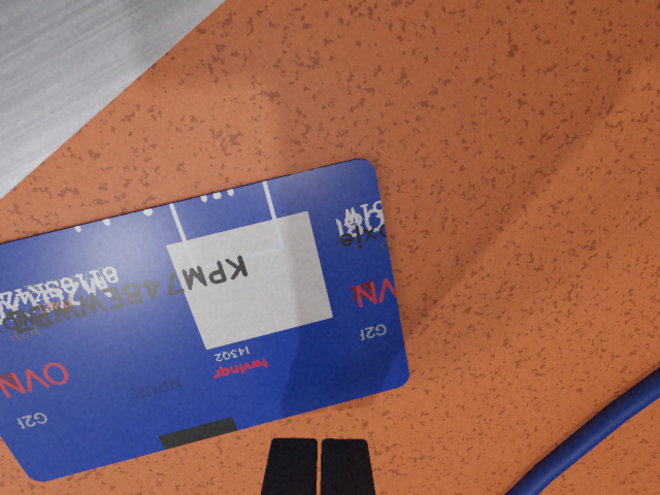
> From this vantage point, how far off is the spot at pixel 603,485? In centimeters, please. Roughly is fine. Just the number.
13
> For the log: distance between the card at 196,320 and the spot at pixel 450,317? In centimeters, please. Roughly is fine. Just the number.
5
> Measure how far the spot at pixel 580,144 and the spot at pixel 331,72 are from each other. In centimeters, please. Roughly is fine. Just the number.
5
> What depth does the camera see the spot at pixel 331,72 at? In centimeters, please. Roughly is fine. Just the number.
8
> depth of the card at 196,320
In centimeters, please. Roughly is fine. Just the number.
9
